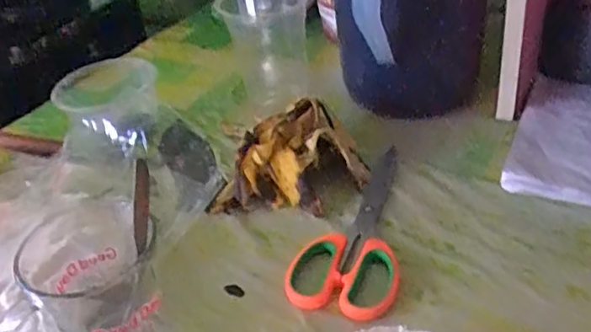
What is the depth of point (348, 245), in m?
0.465
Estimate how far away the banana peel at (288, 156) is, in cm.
51.9
